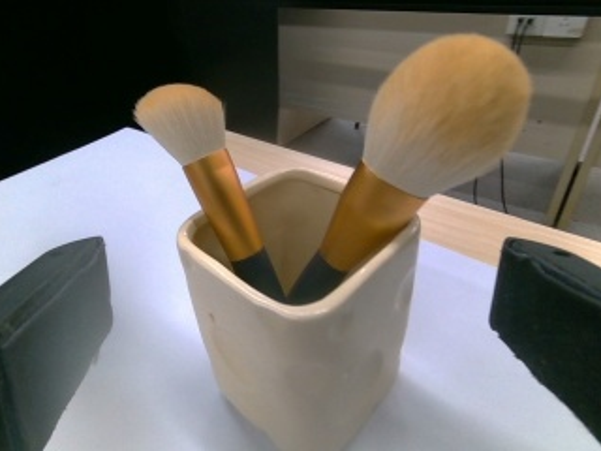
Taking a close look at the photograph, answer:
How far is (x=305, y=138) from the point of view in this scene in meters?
2.058

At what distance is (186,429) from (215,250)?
99mm

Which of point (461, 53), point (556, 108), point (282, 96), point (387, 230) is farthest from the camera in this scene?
point (282, 96)

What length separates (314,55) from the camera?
154.9 centimetres

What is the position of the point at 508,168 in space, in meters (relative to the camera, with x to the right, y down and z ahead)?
(0.694, -0.193, 1.433)

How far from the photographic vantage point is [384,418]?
211mm

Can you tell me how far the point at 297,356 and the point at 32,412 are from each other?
0.090 metres

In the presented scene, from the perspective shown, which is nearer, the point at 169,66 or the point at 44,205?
the point at 44,205

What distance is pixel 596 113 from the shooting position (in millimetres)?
1164

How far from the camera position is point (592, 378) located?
0.073m

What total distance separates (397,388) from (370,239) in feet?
0.348

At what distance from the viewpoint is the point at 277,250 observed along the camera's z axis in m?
0.226

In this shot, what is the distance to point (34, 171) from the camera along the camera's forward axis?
466 mm

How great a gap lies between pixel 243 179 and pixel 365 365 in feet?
0.933

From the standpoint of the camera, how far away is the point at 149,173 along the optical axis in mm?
443

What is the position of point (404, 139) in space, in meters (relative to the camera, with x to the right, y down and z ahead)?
(0.033, -0.028, 0.135)

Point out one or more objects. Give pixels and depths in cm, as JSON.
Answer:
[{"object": "large brush", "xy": [442, 104], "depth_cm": 12.7}, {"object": "cup", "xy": [299, 367], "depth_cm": 14.3}, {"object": "small brush", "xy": [179, 117], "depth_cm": 15.5}]
